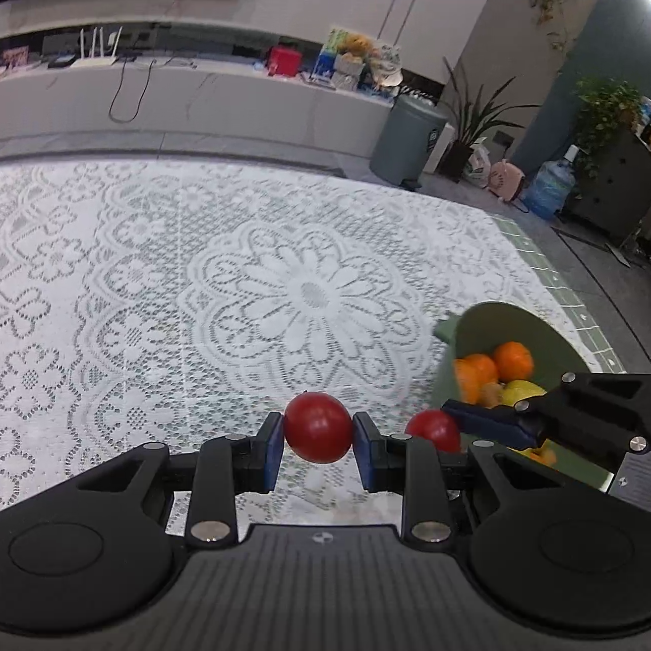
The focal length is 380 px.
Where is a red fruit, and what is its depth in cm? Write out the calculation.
Location: (318, 428)
Endpoints: (318, 392), (318, 463)
Apparent size = 463 - 392 = 71 px
Real size ≈ 2.9 cm
Depth = focal length * real size / apparent size = 380 * 2.9 / 71 = 15.5 cm
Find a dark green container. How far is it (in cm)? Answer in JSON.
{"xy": [484, 326], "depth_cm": 33.3}
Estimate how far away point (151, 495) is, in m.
0.074
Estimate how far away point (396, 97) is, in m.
1.484
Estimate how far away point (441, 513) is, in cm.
6.5
